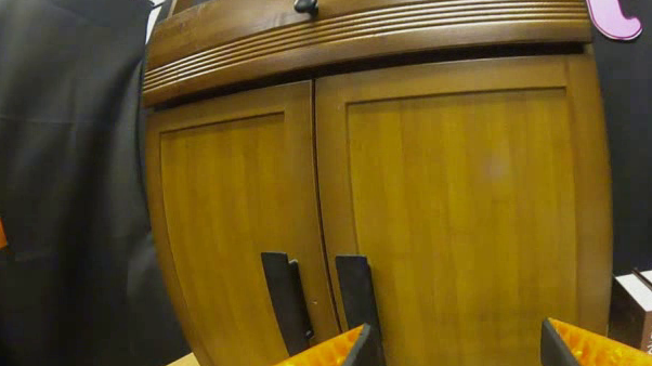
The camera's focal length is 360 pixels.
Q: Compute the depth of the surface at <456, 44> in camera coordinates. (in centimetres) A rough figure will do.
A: Roughly 28 cm.
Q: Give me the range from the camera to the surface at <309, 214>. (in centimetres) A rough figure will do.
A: Roughly 38 cm.
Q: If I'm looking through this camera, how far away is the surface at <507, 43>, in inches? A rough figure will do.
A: Roughly 10 in.
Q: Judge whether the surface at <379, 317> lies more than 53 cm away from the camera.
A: No.
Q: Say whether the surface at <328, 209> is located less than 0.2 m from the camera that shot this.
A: No.
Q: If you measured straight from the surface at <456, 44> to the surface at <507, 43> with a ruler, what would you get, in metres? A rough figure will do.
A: Roughly 0.05 m.
